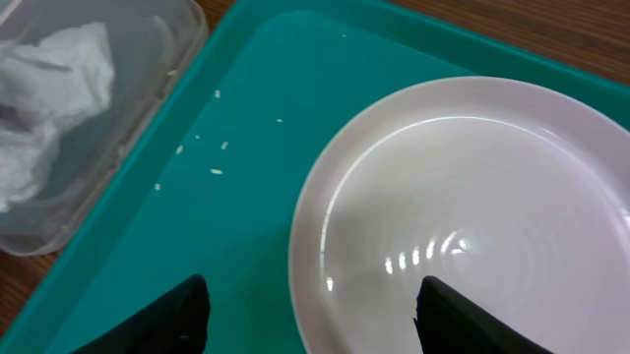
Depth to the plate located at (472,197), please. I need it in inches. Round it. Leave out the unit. 7
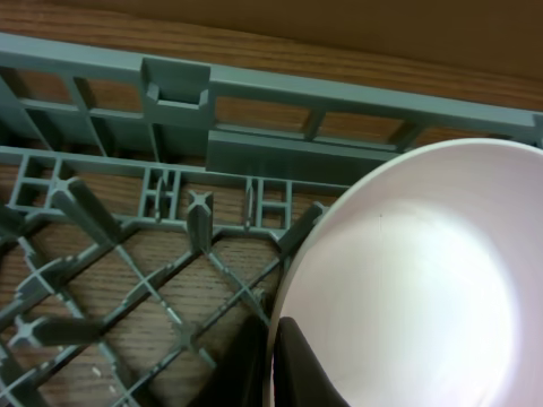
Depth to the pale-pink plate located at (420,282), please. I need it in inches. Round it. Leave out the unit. 5
